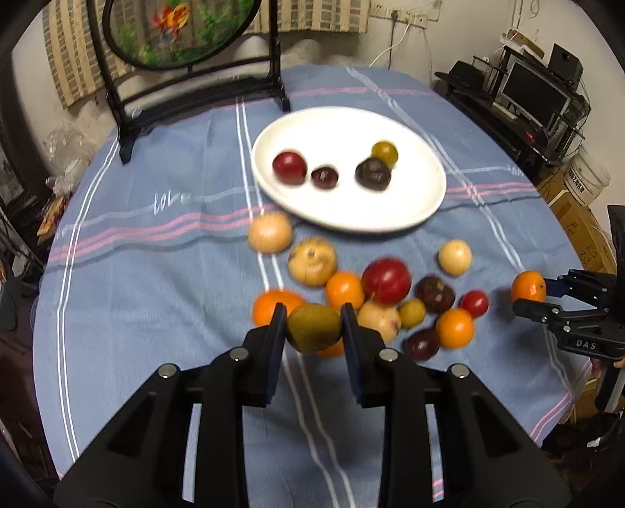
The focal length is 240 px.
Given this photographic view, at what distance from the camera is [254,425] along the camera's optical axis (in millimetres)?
148

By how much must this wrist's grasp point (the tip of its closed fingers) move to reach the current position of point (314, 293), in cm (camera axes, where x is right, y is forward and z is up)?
(0.2, 9.0, -0.7)

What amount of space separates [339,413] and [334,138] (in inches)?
13.99

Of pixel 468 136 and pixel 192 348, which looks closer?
pixel 192 348

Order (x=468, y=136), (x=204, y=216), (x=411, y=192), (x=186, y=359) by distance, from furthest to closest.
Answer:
(x=468, y=136), (x=411, y=192), (x=204, y=216), (x=186, y=359)

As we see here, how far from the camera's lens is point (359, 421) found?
0.511 ft

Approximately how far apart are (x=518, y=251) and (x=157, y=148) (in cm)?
61.3

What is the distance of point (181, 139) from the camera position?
0.354 meters

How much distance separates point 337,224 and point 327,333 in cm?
13.4

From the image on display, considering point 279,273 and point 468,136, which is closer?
point 279,273

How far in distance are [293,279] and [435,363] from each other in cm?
15.9

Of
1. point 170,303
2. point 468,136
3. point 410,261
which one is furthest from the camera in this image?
point 468,136

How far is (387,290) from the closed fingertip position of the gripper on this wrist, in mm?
69

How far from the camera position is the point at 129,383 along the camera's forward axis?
155mm

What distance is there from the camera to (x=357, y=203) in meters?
0.273

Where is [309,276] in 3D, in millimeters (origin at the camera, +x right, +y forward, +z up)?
(-2, 206, -25)

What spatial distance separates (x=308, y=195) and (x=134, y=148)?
390mm

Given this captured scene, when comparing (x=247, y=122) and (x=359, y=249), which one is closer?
(x=359, y=249)

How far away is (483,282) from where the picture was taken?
0.738 ft

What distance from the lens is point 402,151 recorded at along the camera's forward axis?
0.326 metres

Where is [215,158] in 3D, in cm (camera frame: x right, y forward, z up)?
(-14.5, 32.0, 13.2)

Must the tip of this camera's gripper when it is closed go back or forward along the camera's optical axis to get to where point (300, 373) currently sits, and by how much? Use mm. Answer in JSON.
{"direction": "forward", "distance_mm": 50}

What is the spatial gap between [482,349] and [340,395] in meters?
0.153

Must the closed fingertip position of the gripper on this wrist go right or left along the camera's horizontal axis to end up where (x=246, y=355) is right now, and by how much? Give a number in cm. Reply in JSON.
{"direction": "left", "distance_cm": 2.2}

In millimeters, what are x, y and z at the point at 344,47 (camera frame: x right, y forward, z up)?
(152, 838, 947)

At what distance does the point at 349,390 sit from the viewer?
0.173 metres

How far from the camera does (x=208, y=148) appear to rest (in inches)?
13.12
